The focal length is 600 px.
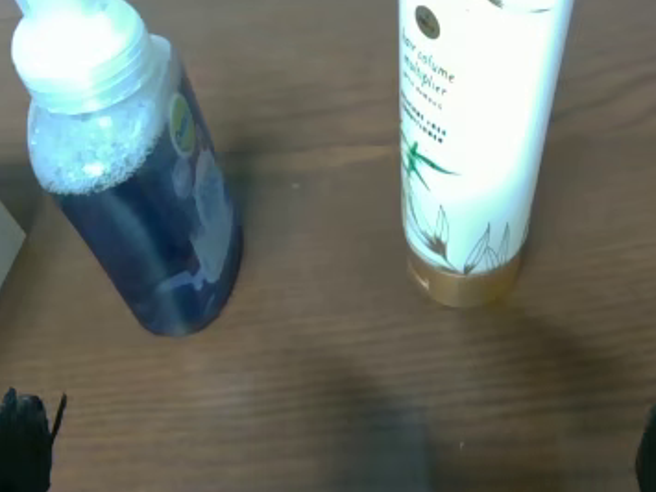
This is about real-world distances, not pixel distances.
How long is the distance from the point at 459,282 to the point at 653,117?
0.525 ft

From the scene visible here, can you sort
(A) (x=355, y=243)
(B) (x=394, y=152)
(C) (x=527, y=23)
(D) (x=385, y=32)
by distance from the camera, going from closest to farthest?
1. (C) (x=527, y=23)
2. (A) (x=355, y=243)
3. (B) (x=394, y=152)
4. (D) (x=385, y=32)

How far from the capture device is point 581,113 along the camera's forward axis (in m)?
0.313

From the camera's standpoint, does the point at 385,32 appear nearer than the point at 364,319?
No

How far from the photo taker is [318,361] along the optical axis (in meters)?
0.243

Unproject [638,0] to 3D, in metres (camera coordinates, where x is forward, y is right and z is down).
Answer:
(0.372, 0.198, -0.156)

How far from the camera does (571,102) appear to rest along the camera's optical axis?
1.049 ft

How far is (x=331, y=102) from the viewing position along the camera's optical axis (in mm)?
346

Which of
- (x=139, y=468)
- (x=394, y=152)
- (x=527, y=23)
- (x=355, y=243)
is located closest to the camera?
(x=527, y=23)

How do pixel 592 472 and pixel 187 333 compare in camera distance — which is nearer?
pixel 592 472

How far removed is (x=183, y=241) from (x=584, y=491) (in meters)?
0.165

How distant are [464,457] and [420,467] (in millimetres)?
16

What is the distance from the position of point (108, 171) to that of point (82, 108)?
20 millimetres

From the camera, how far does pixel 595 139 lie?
30.0cm

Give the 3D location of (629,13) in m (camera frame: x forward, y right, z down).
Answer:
(0.365, 0.189, -0.145)

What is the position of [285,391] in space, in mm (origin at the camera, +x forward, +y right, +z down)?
(237, -16, 57)

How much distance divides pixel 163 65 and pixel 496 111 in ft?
0.364

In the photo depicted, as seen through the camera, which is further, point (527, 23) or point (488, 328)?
point (488, 328)

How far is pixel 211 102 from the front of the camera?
0.361m

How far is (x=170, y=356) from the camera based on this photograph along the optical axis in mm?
254

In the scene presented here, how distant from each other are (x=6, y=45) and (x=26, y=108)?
0.091 m

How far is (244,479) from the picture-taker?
21.8 cm

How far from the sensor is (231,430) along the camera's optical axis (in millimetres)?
230
